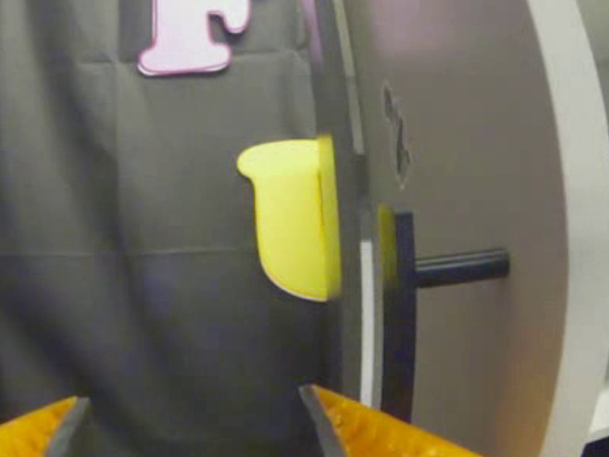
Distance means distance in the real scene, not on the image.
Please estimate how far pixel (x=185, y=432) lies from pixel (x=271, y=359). 0.228m
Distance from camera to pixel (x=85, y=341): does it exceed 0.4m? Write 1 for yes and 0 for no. 1
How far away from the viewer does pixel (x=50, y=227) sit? 0.808m
